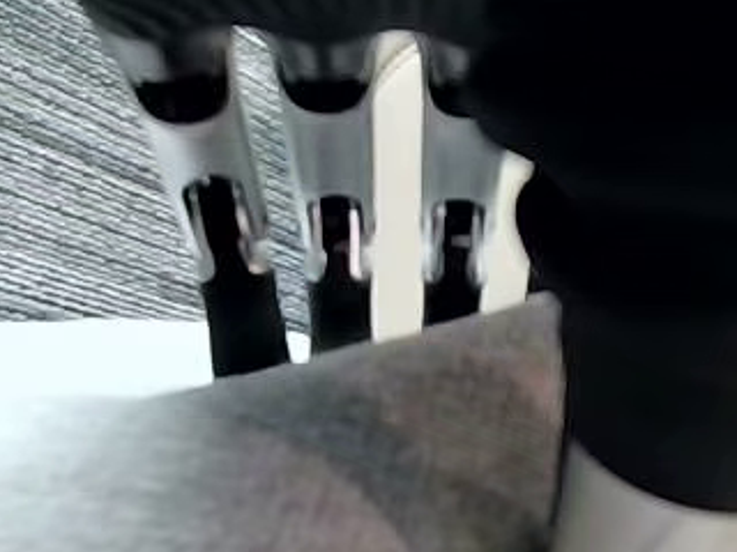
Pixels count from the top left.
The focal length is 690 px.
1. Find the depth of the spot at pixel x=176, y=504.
4.1 inches.
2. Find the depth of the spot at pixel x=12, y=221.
22.2 inches.
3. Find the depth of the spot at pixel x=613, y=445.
2.6 inches.
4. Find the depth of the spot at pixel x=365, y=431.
4.3 inches.
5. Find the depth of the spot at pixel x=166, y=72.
4.5 inches.
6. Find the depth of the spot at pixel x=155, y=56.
4.3 inches.
